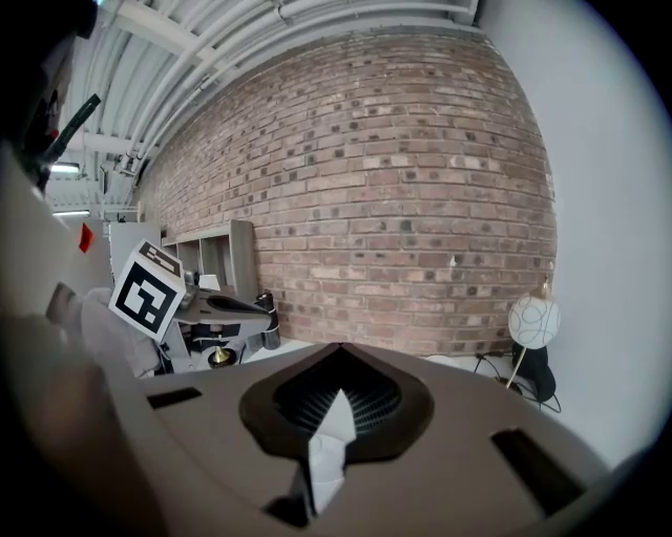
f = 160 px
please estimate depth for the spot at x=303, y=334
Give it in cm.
70.3 centimetres
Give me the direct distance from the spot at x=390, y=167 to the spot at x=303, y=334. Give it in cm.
77.7 centimetres
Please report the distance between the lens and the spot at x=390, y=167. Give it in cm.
48.9 centimetres
